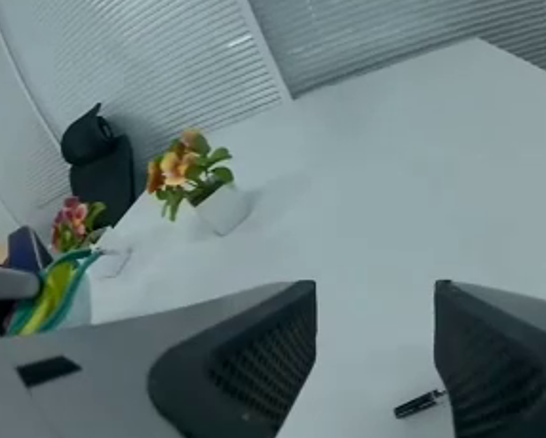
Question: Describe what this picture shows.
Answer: A gripper's two fingers reach over a white table with potted flowers and a small dark pen-like object on it, with window blinds behind.

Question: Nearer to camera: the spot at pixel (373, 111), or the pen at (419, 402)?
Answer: the pen at (419, 402)

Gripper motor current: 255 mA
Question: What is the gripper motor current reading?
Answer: 255 mA

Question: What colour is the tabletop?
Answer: The tabletop is white.

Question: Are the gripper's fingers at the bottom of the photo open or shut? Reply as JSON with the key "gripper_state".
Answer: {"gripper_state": "open"}

